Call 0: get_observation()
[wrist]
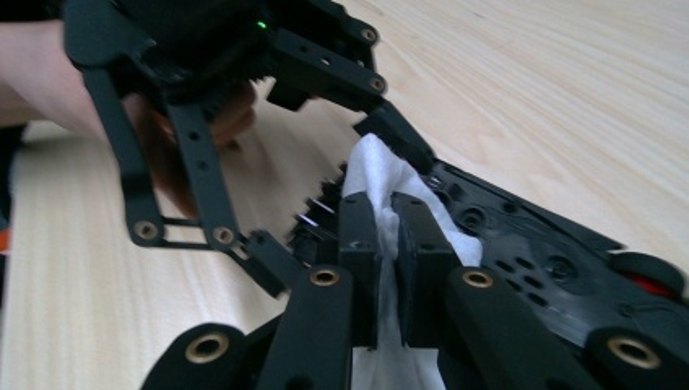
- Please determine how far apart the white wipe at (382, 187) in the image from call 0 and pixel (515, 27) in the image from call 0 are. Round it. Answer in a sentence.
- The distance is about 0.24m.
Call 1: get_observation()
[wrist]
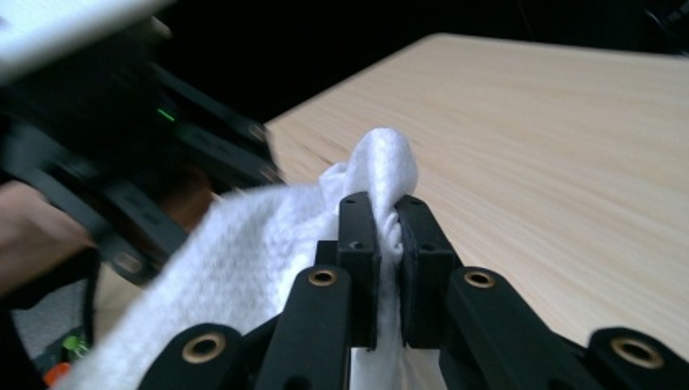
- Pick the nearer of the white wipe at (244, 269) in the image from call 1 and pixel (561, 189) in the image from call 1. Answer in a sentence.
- The nearer one is the white wipe at (244, 269) in the image from call 1.
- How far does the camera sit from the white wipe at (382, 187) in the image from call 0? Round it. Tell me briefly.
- About 0.09m from the camera.
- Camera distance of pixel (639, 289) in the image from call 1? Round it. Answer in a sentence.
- That's 0.20m.
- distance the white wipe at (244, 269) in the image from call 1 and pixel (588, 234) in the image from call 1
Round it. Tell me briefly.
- Estimated: 0.23m.
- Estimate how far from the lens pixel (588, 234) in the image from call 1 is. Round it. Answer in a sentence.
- I'd say 0.24m.
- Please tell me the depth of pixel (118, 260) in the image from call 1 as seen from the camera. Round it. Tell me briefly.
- 0.13m or so.
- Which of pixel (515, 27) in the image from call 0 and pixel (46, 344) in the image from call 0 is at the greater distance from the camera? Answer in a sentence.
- Pixel (515, 27) in the image from call 0 is deeper.
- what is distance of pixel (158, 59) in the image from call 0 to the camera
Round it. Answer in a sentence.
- It's about 0.11m away.
